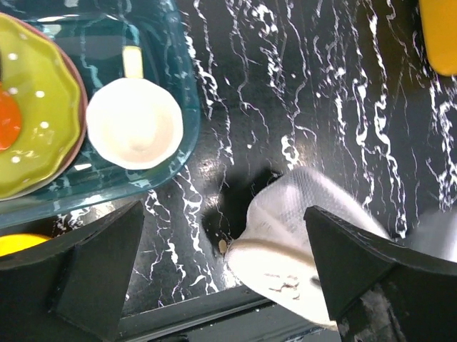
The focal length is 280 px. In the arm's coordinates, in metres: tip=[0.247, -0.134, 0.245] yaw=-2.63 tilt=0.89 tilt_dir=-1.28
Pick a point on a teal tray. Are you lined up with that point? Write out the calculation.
Teal tray: at (93, 30)
Going straight down, the gripper lands at: (181, 186)
Offset right in the picture ≈ -0.112 m
Offset up in the picture ≈ 0.194 m
Picture right, in the arm's axes = (cos(yaw), sin(yaw)) = (cos(-2.63), sin(-2.63)) = (-0.872, -0.490)
Picture up, in the arm's axes = (-sin(yaw), cos(yaw)) = (0.490, -0.872)
Move = offset right × picture right + offset up × picture up = -0.112 × (-0.872, -0.490) + 0.194 × (0.490, -0.872) = (0.193, -0.114) m
Goal = tip + move = (0.247, -0.134) + (0.193, -0.114) = (0.440, -0.248) m
Length of the move = √(0.193² + (-0.114)²) = 0.224 m
Lined up (within 0.02 m)? 0.224 ≥ 0.02, so no
